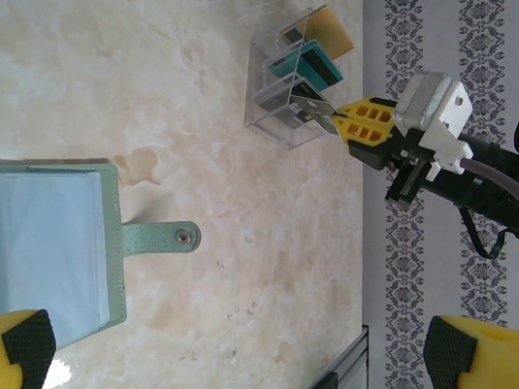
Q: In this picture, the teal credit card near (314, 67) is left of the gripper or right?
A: right
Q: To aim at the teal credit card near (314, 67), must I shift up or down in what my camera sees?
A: up
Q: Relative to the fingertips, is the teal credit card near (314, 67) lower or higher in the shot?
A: higher
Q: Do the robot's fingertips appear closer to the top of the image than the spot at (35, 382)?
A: yes
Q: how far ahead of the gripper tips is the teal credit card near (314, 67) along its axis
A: 35.5cm
